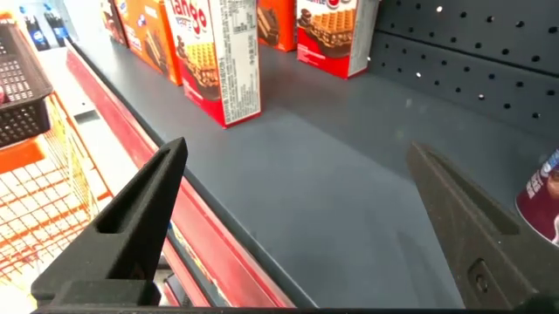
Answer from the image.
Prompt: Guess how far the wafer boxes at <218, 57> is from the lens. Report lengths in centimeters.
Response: 25.7 centimeters.

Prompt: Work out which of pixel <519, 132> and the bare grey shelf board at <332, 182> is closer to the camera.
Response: The bare grey shelf board at <332, 182>.

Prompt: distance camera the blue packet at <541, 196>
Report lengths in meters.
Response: 0.195 meters.

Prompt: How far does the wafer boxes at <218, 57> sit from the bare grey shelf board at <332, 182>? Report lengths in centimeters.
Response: 15.0 centimeters.

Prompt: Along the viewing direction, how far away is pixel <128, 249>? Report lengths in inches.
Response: 2.9 inches.

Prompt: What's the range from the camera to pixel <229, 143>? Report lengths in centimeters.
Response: 27.7 centimeters.

